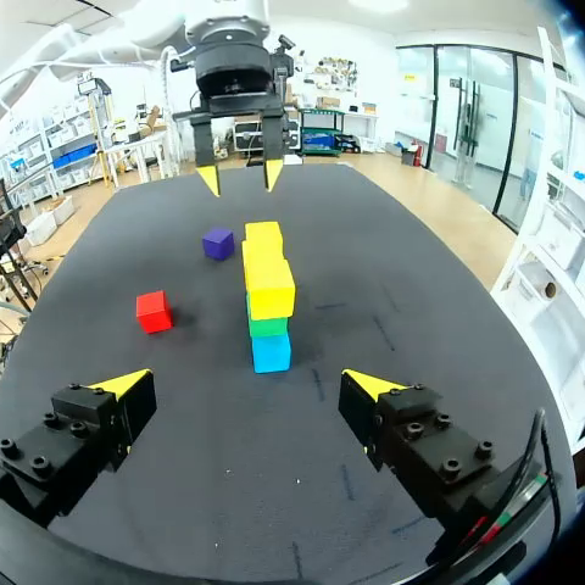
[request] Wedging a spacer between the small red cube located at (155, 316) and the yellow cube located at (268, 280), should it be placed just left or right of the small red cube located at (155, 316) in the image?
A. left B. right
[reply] B
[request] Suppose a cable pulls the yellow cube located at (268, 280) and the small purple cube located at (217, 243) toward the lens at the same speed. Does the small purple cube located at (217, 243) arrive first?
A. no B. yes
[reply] A
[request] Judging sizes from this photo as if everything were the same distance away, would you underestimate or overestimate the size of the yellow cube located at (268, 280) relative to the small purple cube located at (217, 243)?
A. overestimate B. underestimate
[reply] A
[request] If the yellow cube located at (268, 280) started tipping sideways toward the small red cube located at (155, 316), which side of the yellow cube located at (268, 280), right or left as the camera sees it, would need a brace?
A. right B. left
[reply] B
